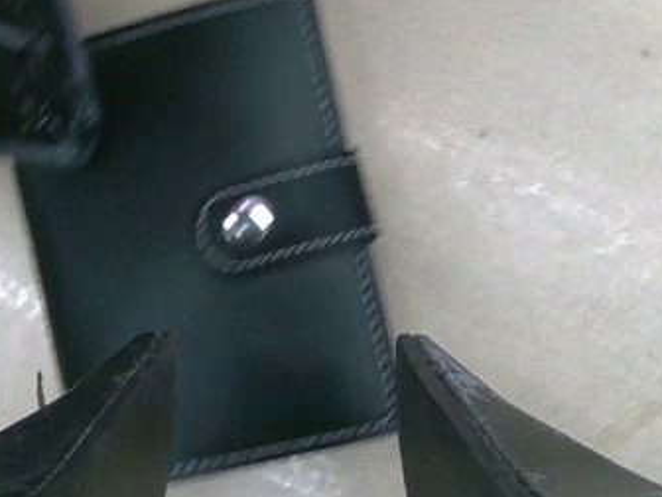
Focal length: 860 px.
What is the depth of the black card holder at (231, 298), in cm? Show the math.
Physical size ≈ 10.7 cm
Edge pixels: (153, 18), (255, 462)
Apparent size = √((255 − 153)² + (462 − 18)²) = 456 px
Depth = focal length × physical size ÷ apparent size = 860 × 10.7 ÷ 456 = 20.2 cm
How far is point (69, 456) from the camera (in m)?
0.088
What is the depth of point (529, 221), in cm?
20.4
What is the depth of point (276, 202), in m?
0.198
